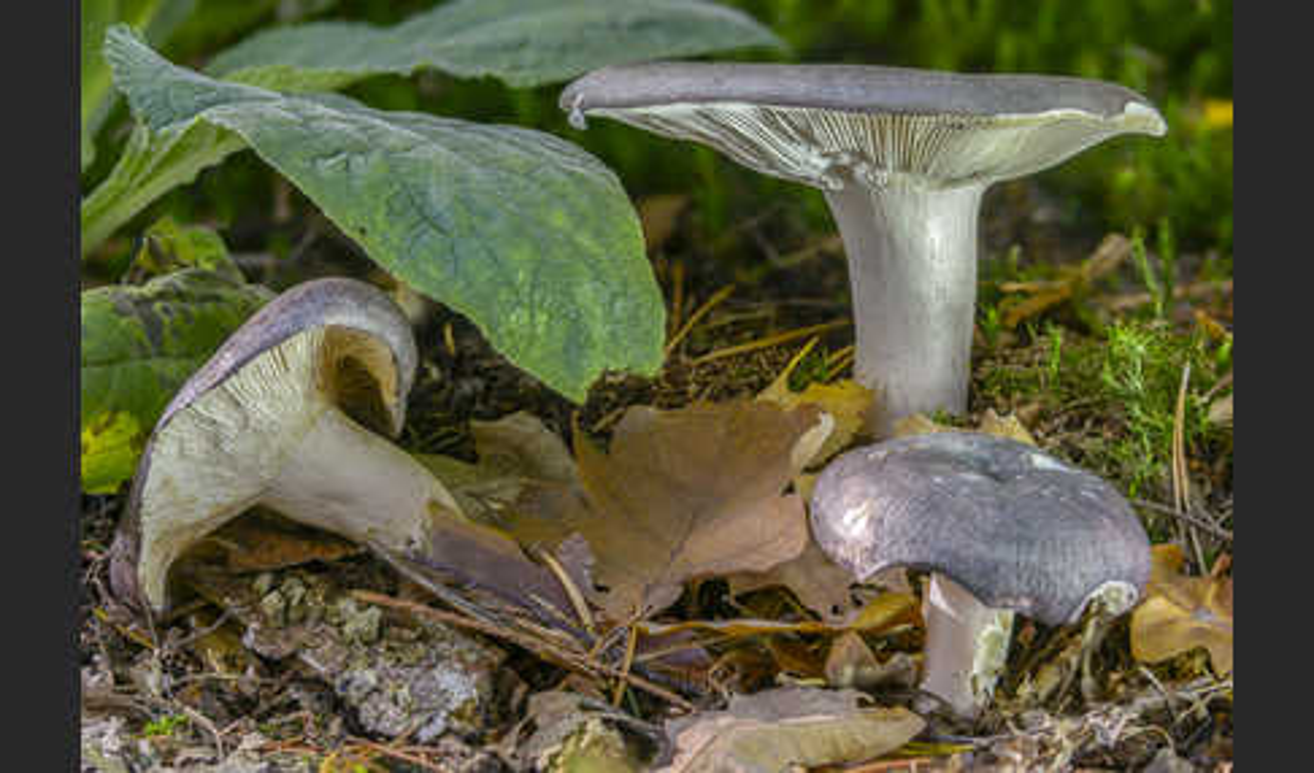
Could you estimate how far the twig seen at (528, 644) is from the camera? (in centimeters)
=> 32.2 cm
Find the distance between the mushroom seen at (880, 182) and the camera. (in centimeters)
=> 35.2 cm
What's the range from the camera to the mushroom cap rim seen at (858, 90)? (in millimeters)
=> 310 mm
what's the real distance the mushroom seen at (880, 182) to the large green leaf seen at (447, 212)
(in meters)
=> 0.081 m
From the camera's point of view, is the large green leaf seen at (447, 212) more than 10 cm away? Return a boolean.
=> true
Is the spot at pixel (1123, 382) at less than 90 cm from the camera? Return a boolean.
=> true
